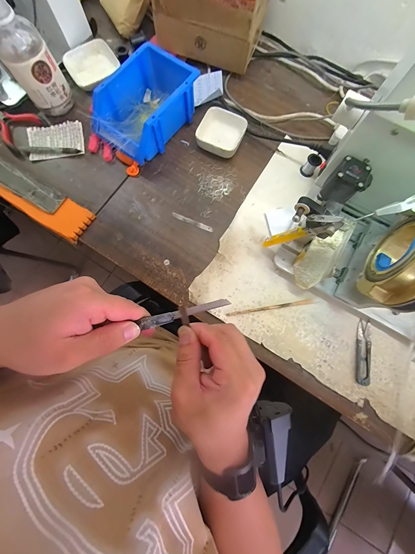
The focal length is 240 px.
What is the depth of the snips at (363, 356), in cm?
38.3
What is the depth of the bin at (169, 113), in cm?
43.8
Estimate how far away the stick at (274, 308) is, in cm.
40.0
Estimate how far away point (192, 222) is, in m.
0.429
